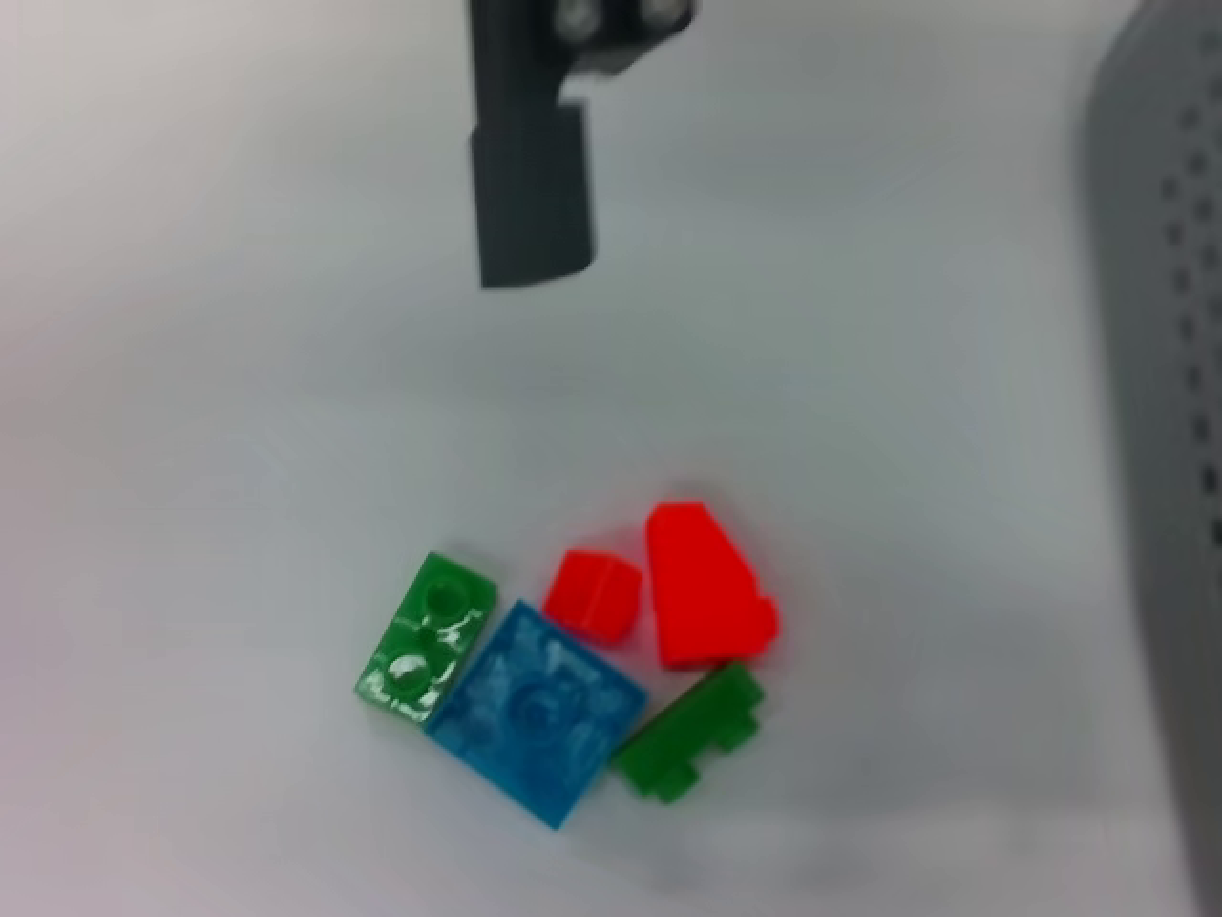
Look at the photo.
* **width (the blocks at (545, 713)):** 3.3 centimeters
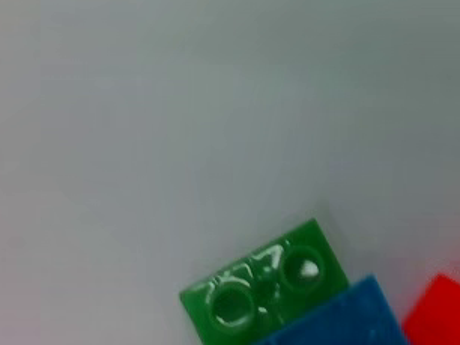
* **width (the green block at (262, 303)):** 1.6 centimeters
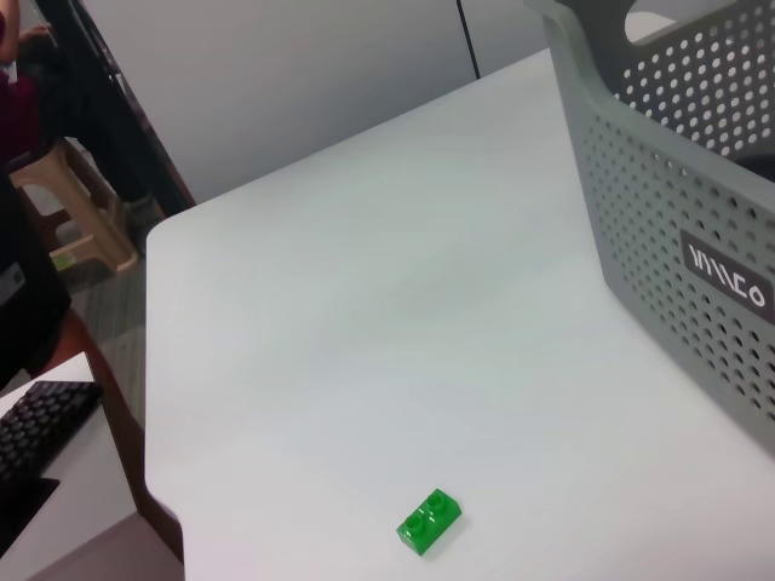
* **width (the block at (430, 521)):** 1.9 centimeters
